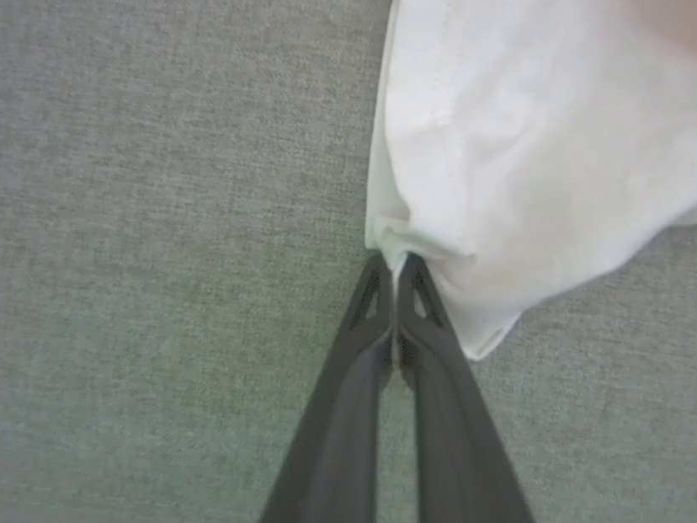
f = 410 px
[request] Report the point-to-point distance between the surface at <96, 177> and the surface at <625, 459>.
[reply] About 15.1 cm
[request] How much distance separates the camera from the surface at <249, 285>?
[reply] About 10.3 cm
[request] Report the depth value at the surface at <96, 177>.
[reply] About 10.3 cm
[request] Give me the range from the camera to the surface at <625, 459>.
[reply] About 10.1 cm
